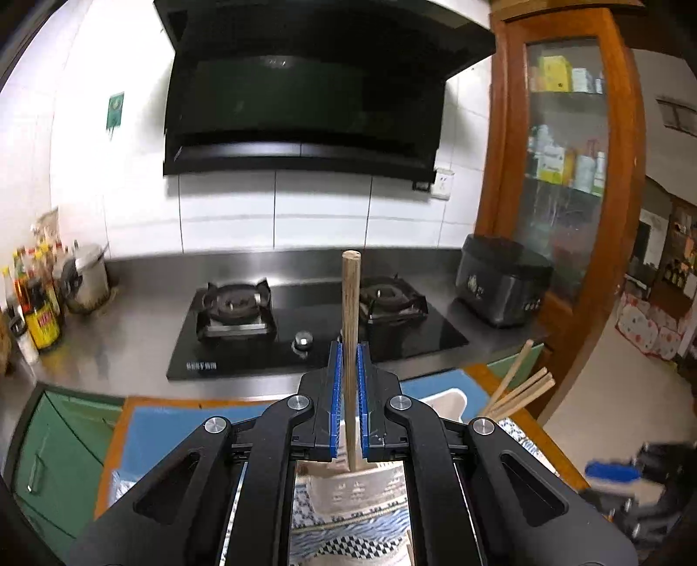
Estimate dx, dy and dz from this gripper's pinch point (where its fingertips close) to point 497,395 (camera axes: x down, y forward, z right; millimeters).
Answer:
(85, 103, 154)

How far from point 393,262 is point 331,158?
0.46 metres

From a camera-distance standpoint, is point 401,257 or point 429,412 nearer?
point 429,412

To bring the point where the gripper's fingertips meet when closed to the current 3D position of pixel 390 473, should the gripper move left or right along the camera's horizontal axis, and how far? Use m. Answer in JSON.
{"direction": "right", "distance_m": 0.038}

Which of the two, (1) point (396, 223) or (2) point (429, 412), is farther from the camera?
(1) point (396, 223)

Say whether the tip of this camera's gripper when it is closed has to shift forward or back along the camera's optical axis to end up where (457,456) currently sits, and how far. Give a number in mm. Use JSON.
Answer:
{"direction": "back", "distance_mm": 67}

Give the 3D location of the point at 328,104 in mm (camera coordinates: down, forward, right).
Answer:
(-510, 651, -65)

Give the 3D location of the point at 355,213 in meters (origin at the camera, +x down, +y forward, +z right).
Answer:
(-0.235, 0.919, 0.014)

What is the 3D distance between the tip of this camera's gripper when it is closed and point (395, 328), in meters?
0.60

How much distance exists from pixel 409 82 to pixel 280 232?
0.66 m

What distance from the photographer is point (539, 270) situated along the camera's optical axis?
644 millimetres

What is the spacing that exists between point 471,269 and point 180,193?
97.0 centimetres

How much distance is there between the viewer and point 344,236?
0.94 meters

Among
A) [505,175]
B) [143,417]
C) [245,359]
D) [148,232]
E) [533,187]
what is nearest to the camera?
[143,417]

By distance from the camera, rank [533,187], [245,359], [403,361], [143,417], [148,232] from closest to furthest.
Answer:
[143,417] → [245,359] → [403,361] → [148,232] → [533,187]

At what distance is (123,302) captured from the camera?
2.119 ft

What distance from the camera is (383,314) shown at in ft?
2.42

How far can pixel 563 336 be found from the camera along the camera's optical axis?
0.70 metres

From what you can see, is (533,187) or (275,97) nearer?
(275,97)

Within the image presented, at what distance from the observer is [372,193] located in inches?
35.67

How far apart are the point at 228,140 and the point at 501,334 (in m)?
1.00

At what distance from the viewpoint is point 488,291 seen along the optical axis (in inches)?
28.83

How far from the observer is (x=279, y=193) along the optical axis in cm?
81.3

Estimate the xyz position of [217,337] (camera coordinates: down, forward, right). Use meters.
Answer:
(0.137, 0.588, -0.326)

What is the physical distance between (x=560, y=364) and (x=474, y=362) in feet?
1.53

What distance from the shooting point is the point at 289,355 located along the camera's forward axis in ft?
1.88

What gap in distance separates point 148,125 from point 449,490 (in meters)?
1.01
